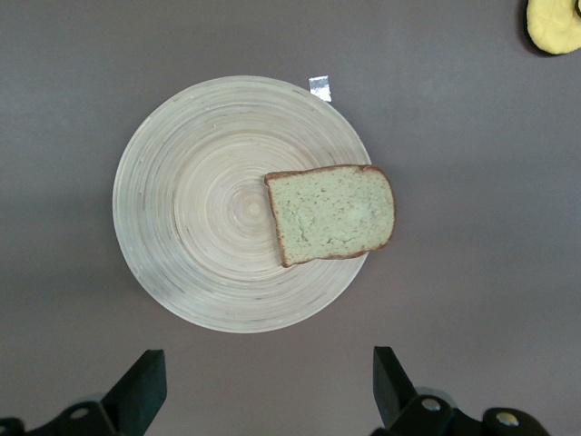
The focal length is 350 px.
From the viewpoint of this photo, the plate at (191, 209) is 42 centimeters away.
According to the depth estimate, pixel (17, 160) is 39 centimeters from the camera.
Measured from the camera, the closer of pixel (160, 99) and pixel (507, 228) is pixel (160, 99).
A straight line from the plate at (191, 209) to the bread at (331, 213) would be 17 centimeters long.
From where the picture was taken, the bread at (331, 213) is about 41 centimeters away.
